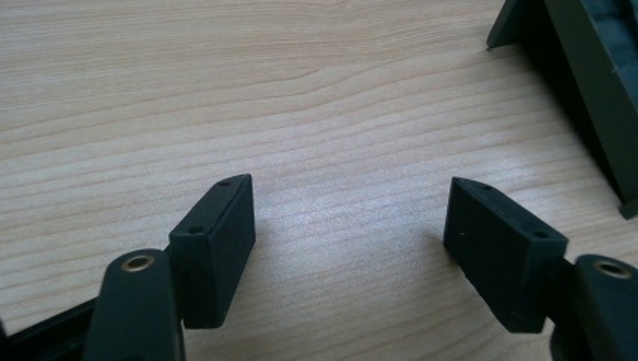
(1) In this image, which is closer: pixel (158,227) or pixel (122,24)? Tell me briefly.
Solution: Closer: pixel (158,227)
(2) In this image, which is closer: pixel (497,259) or pixel (12,163)? Tell me briefly.
Solution: Closer: pixel (497,259)
(3) In this image, which is closer: pixel (549,103) or pixel (605,83)? Tell me briefly.
Solution: Closer: pixel (605,83)
(4) What's the z-distance of pixel (119,145) from the camera? Round it. Tell me briefly.
Solution: Close to 0.13 metres.
(5) Judging from the image, how far is pixel (12,163) from pixel (549,103)? Round it. Tell me briefly.
Solution: Best guess: 0.22 metres.
(6) Pixel (122,24) to pixel (119,145), how far? Round it. Tell me briefly.
Solution: They're about 0.08 metres apart.
